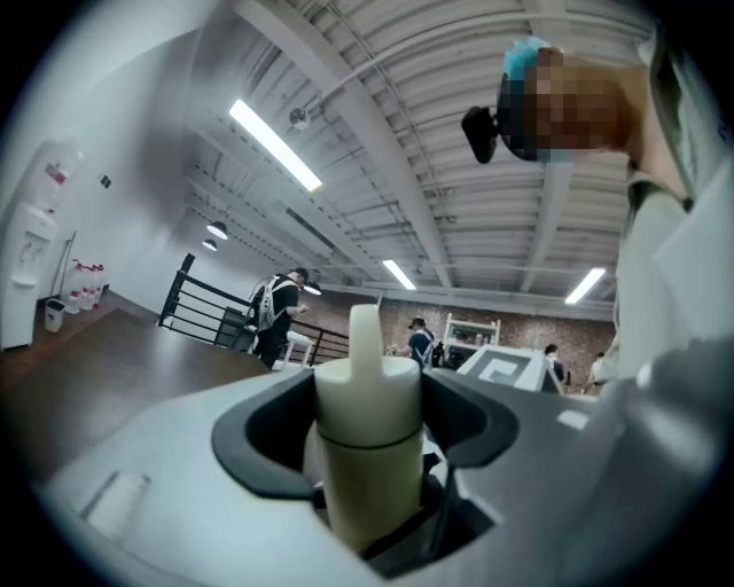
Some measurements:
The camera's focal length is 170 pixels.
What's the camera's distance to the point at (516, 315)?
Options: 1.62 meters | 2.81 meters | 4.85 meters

2.81 meters

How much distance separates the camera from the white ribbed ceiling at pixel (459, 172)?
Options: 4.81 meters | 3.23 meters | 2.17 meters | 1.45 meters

1.45 meters

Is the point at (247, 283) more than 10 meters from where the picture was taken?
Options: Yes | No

No

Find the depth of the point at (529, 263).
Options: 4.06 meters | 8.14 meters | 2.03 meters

2.03 meters

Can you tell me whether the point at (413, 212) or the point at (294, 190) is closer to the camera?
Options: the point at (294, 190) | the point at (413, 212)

the point at (413, 212)

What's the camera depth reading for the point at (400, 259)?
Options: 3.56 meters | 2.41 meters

3.56 meters

